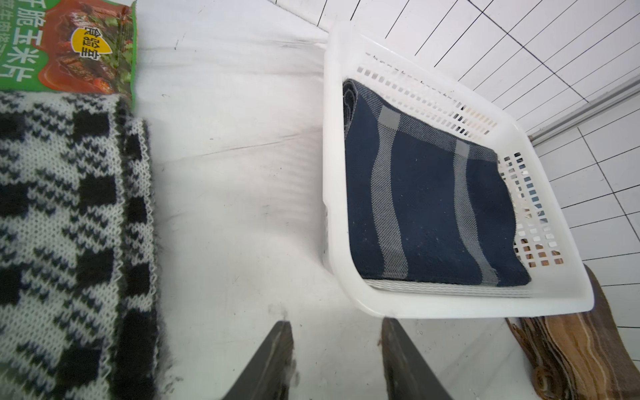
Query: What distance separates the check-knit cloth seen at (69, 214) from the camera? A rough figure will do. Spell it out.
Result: Thirteen centimetres.
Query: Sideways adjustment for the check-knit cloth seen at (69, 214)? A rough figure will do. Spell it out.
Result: Fifteen centimetres left.
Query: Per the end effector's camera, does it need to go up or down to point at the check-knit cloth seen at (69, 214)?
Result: Up.
